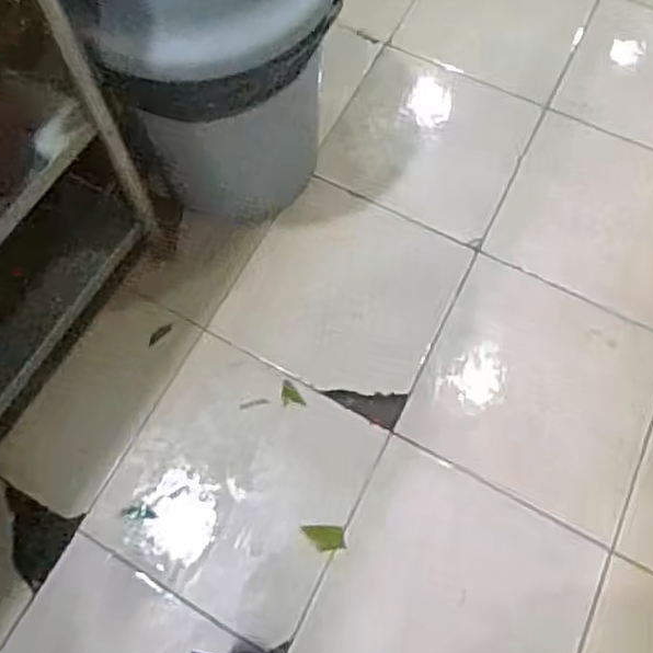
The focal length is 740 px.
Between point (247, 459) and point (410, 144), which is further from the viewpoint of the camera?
point (410, 144)

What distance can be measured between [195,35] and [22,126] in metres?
0.28

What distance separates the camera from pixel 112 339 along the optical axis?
1.49m

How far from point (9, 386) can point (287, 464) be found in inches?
21.02

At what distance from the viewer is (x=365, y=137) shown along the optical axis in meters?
1.65

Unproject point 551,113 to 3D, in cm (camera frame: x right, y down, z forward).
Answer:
(54.6, -52.1, 174.0)

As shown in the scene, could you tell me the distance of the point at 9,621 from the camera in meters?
1.44

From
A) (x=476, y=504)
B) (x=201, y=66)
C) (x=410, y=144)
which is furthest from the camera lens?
(x=410, y=144)

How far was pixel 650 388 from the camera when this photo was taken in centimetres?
148.2

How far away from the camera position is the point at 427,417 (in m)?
1.47

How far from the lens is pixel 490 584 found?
140.4cm

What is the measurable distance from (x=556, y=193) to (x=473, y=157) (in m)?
0.22

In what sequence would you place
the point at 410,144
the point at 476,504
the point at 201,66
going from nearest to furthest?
the point at 201,66 → the point at 476,504 → the point at 410,144

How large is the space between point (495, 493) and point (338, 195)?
26.40 inches

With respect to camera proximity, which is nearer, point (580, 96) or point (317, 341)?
point (317, 341)

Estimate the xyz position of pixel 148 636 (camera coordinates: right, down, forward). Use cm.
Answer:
(-31.9, 53.2, 143.6)

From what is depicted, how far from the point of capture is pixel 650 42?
1782 mm

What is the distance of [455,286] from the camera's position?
5.074 ft

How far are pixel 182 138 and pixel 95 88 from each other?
1.458 ft

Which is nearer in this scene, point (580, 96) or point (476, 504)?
point (476, 504)

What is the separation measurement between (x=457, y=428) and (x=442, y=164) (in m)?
0.58

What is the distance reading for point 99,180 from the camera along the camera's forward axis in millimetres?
1312

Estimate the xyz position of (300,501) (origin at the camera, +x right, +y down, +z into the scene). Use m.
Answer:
(-0.049, 0.308, 1.452)
